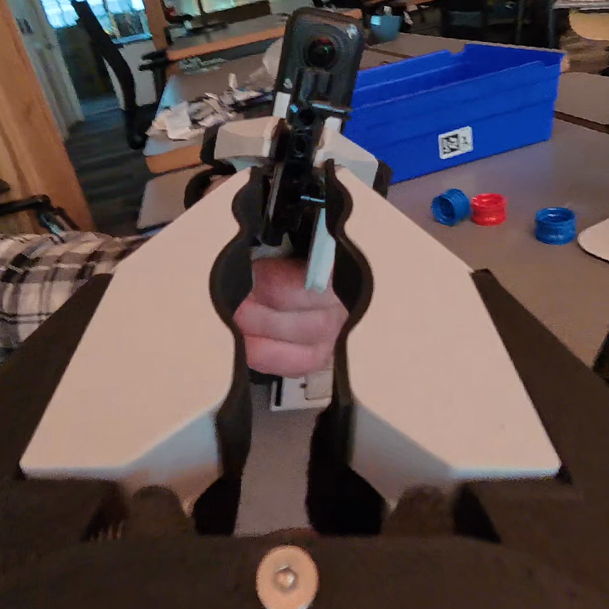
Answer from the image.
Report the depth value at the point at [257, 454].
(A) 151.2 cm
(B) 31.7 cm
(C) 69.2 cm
(B)
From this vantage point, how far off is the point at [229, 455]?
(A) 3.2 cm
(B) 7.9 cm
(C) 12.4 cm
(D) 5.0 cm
(B)
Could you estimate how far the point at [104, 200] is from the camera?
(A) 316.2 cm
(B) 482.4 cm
(A)
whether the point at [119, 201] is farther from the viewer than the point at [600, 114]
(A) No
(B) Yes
(B)
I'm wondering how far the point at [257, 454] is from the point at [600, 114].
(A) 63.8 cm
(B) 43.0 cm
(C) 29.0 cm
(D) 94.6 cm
(A)
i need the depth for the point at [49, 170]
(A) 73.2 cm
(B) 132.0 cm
(A)
